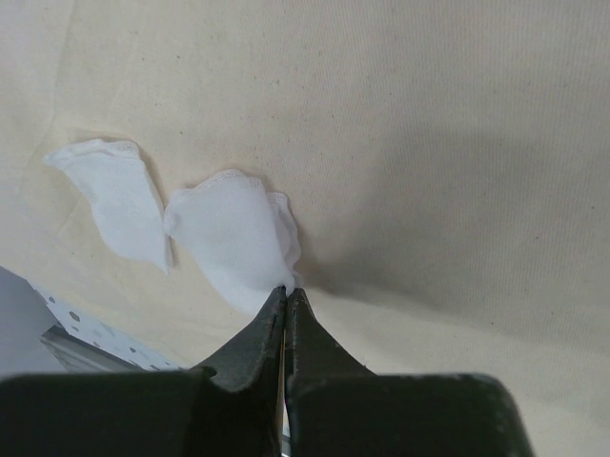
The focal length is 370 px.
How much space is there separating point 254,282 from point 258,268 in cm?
1.1

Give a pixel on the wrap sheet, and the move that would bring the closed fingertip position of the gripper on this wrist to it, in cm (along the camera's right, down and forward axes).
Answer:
[429, 143], offset (3.8, -4.7, -5.5)

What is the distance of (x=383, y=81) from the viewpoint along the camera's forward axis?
89mm

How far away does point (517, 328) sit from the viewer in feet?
0.387

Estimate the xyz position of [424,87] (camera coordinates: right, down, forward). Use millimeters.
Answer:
(26, -34, 86)

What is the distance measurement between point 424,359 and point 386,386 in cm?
12.7

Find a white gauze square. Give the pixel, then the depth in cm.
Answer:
(233,243), 14.7 cm

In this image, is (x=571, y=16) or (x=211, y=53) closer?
(x=571, y=16)

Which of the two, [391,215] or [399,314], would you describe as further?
[399,314]

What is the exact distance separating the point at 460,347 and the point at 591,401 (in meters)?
0.044

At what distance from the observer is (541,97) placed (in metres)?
0.077

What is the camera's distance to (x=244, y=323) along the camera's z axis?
191 millimetres

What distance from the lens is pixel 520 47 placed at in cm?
7.4

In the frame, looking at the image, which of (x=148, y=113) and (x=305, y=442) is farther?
(x=148, y=113)

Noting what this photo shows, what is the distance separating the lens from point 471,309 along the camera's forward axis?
121mm

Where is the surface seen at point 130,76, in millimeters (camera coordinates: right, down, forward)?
(-60, -51, 121)

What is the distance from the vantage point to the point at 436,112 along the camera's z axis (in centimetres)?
8.8

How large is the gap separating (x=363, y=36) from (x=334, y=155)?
33mm

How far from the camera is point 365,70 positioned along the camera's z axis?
8.9cm
